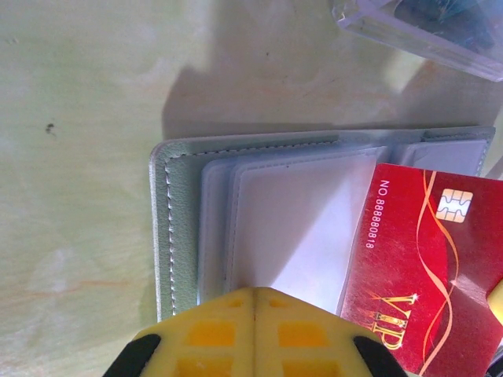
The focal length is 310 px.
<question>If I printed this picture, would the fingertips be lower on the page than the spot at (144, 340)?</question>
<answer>no</answer>
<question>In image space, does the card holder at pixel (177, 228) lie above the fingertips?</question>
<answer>yes</answer>
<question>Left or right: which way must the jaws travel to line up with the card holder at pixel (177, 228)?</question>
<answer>left</answer>
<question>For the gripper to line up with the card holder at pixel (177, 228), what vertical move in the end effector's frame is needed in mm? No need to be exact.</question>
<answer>up by 27 millimeters</answer>
